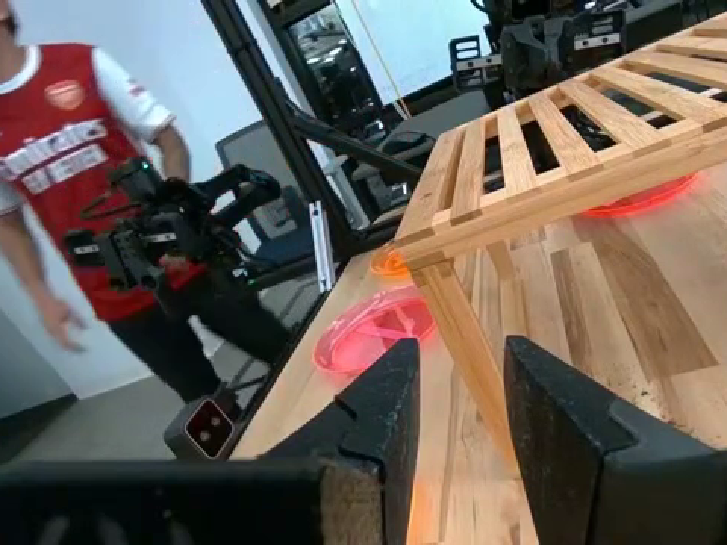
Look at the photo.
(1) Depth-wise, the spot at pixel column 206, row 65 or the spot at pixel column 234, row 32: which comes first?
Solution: the spot at pixel column 234, row 32
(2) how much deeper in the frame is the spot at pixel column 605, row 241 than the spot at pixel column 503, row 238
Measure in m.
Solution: ~0.273 m
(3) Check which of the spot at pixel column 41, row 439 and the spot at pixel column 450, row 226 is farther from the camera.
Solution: the spot at pixel column 41, row 439
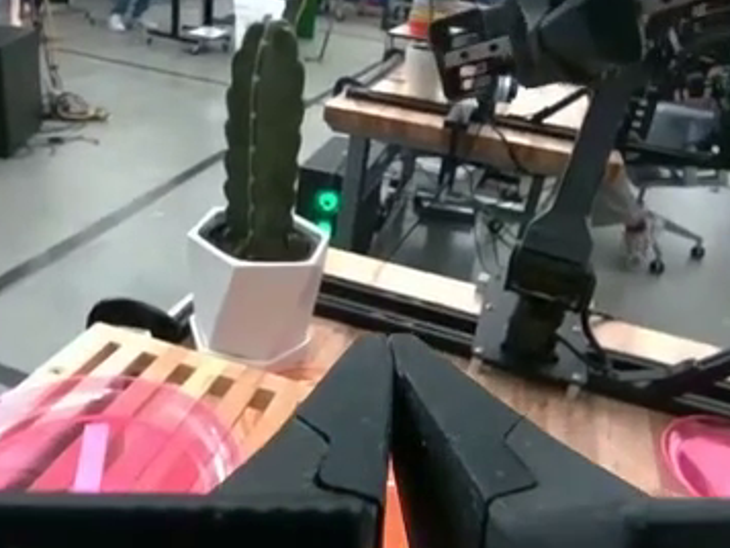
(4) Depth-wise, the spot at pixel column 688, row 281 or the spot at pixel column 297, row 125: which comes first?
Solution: the spot at pixel column 297, row 125
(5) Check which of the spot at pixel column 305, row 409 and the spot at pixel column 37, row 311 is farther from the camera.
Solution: the spot at pixel column 37, row 311
